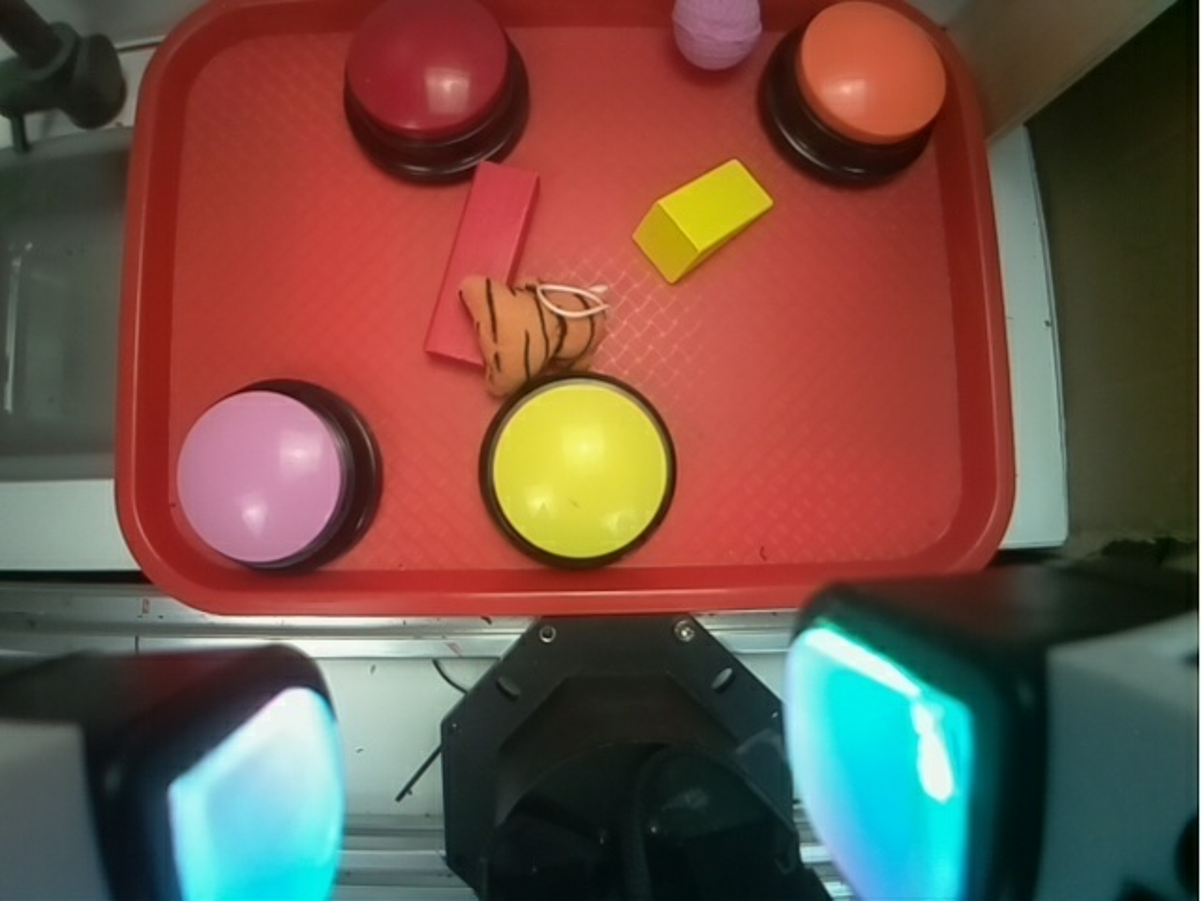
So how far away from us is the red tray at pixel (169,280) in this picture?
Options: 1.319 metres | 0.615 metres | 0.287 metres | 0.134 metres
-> 0.287 metres
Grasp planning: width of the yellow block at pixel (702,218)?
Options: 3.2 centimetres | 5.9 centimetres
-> 3.2 centimetres
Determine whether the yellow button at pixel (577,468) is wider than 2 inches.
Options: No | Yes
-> Yes
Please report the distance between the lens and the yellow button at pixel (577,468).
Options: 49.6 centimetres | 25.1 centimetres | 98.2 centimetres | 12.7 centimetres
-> 25.1 centimetres
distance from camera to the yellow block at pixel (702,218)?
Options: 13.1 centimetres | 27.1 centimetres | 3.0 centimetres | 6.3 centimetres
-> 27.1 centimetres
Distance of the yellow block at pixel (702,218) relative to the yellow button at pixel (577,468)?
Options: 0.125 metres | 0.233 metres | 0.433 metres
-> 0.125 metres
